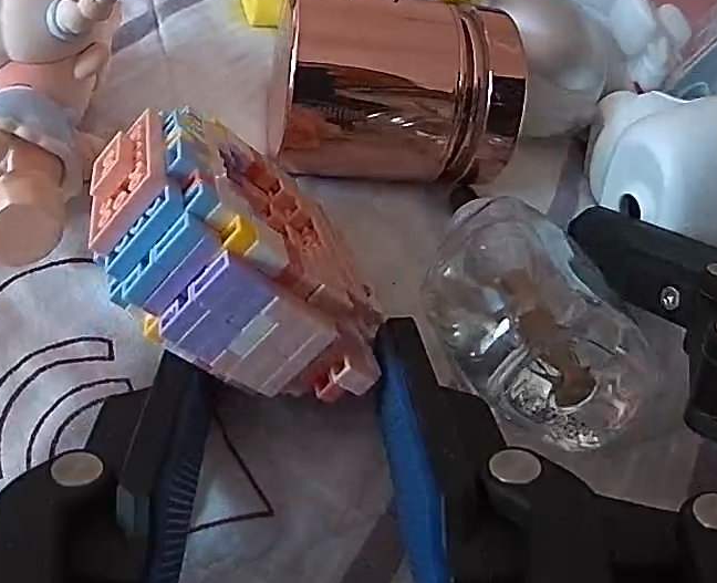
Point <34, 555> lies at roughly 65 millimetres from the camera.
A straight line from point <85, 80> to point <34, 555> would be 106 millimetres long.
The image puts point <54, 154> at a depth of 123 millimetres.
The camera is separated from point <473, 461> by 89 millimetres.
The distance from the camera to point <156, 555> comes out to 75 millimetres.
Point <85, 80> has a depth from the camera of 135 millimetres.
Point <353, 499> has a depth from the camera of 117 millimetres.
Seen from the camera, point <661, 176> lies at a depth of 144 millimetres.
